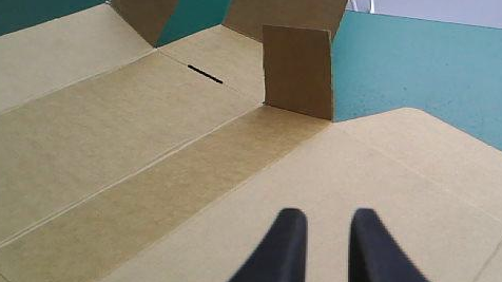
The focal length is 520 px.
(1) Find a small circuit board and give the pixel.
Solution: There isn't a small circuit board in this view.
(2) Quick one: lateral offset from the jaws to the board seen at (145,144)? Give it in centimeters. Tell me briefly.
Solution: Around 16.4 cm to the left.
